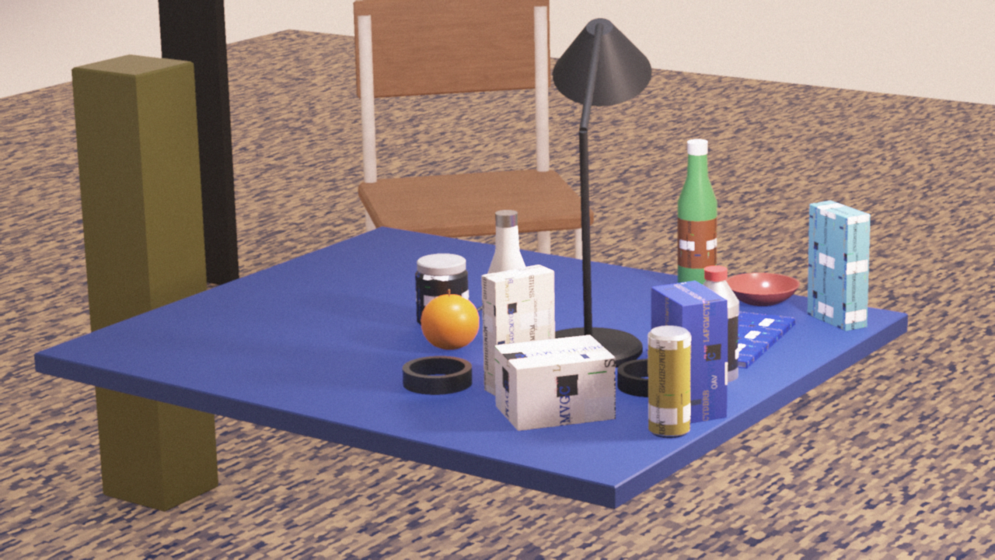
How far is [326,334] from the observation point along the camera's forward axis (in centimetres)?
326.3

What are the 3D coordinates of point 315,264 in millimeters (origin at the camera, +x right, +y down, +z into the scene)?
(-294, -25, 3619)

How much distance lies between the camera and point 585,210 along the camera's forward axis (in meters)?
3.041

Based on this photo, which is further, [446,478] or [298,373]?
[446,478]

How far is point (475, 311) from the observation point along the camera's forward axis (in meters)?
3.165

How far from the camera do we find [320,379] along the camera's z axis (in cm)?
306.7

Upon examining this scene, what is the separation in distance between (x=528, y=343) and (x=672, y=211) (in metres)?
3.460

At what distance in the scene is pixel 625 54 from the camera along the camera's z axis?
3294 mm

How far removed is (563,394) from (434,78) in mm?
2026

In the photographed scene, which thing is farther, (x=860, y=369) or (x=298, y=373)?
(x=860, y=369)

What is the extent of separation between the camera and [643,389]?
2965 millimetres

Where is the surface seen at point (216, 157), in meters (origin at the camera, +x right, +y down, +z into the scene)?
(-0.705, -0.307, 5.615)

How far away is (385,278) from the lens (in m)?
3.533

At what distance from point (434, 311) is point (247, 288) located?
0.466m

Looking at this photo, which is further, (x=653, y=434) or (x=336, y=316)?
(x=336, y=316)

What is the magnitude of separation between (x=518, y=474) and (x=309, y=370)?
473 mm

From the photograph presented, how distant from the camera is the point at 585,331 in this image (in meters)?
3.126

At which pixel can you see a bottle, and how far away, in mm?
(696, 218), 3385 mm
